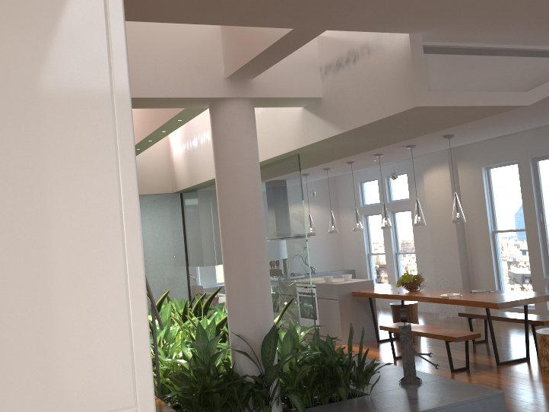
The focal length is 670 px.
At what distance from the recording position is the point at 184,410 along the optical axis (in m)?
4.55

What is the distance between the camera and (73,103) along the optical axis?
3.69ft

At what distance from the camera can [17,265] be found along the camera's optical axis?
107 cm

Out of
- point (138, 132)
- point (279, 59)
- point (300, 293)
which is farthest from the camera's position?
point (138, 132)

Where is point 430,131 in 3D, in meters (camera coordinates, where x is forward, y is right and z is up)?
(5.12, 1.19, 0.57)

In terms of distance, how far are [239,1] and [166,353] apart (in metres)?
3.82

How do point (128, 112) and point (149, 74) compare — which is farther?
point (149, 74)

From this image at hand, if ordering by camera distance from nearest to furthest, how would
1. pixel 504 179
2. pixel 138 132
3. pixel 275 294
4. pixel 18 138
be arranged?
pixel 18 138
pixel 275 294
pixel 138 132
pixel 504 179

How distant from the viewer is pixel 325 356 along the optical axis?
16.3 ft

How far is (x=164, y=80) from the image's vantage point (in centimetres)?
451

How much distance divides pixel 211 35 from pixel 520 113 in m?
3.31

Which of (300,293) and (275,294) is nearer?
(300,293)

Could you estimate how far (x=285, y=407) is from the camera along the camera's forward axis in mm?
4935

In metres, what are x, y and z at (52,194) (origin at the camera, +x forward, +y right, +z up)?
(1.10, -0.36, 0.02)

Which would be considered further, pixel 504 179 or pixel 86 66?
pixel 504 179

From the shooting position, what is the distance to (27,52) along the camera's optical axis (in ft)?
3.62

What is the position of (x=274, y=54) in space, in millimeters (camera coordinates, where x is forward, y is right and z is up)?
(4165, -2, 943)

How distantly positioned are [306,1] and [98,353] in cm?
251

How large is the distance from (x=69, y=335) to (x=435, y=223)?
1062 centimetres

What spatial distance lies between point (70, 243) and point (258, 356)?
3685 mm

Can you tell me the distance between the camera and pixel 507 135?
9726 millimetres

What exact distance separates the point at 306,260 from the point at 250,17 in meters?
2.77

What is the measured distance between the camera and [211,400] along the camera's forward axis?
4485 millimetres
